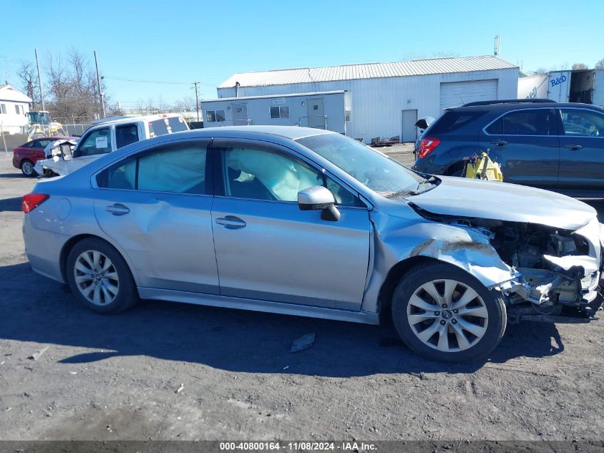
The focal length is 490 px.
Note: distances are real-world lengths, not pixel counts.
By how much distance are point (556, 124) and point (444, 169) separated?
1864 millimetres

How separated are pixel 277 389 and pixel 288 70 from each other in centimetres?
3954

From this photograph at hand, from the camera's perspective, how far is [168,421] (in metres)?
3.06

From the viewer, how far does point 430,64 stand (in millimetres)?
36944

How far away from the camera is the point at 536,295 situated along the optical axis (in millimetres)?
3497

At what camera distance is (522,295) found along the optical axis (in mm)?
3509

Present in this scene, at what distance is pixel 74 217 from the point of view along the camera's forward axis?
4670mm

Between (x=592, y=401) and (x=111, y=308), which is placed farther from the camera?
(x=111, y=308)

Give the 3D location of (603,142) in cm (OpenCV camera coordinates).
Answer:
(467, -130, 764)

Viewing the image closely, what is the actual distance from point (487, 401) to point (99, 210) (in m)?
3.64

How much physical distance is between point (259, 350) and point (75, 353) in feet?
4.93

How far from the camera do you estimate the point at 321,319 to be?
178 inches

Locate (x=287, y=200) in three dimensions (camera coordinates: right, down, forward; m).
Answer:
(-0.12, -0.22, 4.04)

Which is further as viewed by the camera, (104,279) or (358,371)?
(104,279)

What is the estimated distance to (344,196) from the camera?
12.7 ft

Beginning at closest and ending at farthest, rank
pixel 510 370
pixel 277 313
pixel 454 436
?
pixel 454 436 < pixel 510 370 < pixel 277 313

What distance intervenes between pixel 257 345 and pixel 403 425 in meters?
1.48

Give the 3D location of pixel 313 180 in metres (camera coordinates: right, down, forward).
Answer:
(0.10, -0.37, 4.00)

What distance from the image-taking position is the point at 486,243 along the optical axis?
3538 mm

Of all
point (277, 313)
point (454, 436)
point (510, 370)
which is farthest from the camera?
point (277, 313)

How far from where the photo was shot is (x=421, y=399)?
3198 millimetres

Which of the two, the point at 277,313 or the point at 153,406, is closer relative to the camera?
the point at 153,406

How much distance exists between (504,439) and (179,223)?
9.62ft
